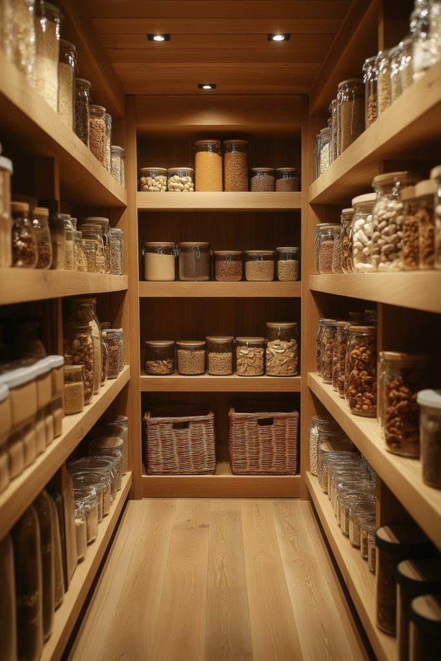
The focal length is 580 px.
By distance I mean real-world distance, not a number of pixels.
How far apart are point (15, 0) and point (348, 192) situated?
1568 millimetres

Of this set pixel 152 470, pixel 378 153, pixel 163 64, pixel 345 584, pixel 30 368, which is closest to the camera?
pixel 30 368

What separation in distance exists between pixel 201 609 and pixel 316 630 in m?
0.40

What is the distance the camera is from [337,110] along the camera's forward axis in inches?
83.7

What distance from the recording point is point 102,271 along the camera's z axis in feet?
7.56

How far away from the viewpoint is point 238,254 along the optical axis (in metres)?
3.00

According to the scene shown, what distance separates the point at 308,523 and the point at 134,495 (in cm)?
91

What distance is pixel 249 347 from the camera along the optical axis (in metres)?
3.01

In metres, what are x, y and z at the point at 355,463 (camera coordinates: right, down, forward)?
(0.57, 0.56, 2.46)

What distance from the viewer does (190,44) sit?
226cm

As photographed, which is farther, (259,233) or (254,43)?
(259,233)

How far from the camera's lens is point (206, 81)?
266cm

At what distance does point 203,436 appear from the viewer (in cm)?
301

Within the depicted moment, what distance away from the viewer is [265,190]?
9.71 feet

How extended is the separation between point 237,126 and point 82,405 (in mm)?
1701

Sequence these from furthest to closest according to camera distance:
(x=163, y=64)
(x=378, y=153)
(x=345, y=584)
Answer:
(x=163, y=64) > (x=345, y=584) > (x=378, y=153)

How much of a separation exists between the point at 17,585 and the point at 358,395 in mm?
1121

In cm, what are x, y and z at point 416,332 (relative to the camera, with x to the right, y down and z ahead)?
(58, 0, 172)

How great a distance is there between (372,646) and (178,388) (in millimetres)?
1626

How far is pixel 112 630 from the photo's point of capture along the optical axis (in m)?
1.89

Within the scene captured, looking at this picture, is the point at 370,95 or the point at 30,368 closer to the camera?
the point at 30,368

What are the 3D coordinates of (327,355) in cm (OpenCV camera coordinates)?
(47, 11, 254)
